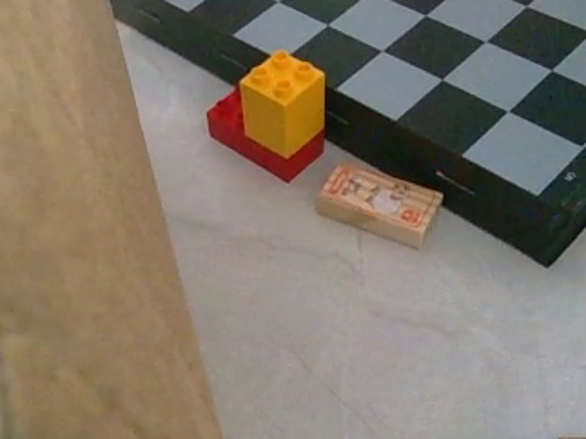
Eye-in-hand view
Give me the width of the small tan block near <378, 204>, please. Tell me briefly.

It's about 1.2 inches across.

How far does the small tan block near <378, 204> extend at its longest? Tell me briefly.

Looks like 2.4 inches.

